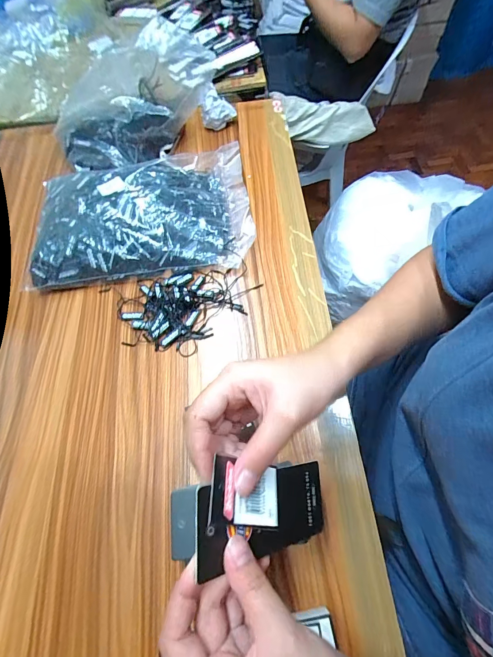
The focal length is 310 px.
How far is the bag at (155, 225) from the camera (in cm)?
40.7
